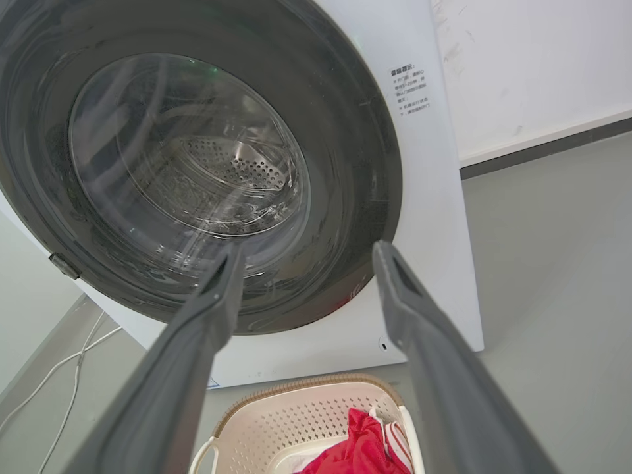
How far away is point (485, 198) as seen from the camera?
0.92m

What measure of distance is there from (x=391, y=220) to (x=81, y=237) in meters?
0.42

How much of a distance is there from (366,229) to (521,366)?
0.41 m

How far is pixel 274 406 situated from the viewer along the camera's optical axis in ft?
1.77

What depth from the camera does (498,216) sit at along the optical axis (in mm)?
847

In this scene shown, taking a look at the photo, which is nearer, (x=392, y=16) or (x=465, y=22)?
(x=392, y=16)

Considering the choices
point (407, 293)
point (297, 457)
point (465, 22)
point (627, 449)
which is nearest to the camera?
point (407, 293)

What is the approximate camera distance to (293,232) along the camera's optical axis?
1.485 ft

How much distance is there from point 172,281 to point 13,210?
0.24 metres

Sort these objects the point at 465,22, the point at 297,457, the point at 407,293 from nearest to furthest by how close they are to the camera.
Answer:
1. the point at 407,293
2. the point at 297,457
3. the point at 465,22

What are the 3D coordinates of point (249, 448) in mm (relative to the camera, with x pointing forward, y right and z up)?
(546, -113, -360)

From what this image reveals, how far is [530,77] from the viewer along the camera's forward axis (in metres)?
0.82

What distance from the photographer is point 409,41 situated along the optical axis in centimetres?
30.2

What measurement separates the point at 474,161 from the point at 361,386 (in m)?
0.77

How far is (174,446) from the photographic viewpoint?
61 millimetres

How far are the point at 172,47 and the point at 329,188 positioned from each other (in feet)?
0.68

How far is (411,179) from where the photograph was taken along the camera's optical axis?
1.252 feet

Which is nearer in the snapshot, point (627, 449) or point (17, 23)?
point (17, 23)

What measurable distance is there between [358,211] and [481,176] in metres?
0.80

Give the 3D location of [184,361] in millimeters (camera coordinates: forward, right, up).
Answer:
(73, -30, -28)

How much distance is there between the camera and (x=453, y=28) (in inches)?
30.19

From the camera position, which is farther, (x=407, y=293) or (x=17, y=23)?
(x=17, y=23)

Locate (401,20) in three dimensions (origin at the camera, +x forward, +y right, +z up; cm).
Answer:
(29.3, 7.7, 19.7)
